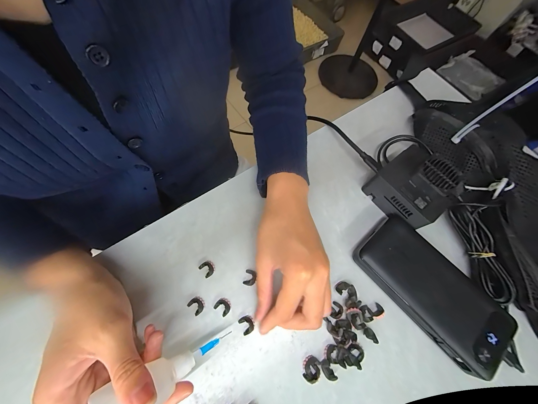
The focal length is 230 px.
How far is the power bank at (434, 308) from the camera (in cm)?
24.1
